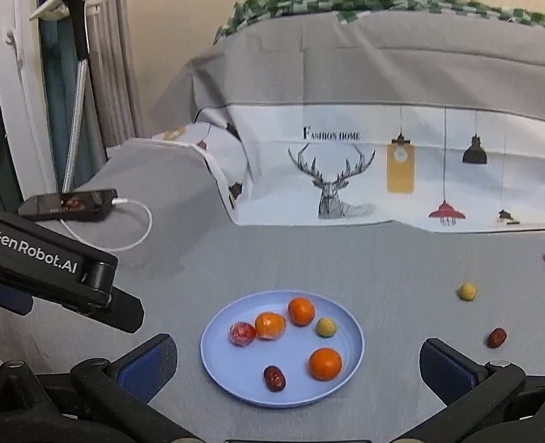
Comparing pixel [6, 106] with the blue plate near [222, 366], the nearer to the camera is the blue plate near [222, 366].
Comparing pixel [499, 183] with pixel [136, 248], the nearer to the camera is pixel [136, 248].
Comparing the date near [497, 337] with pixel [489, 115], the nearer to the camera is the date near [497, 337].
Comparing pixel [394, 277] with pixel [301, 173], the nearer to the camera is pixel [394, 277].
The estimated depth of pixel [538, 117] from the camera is 645 mm.
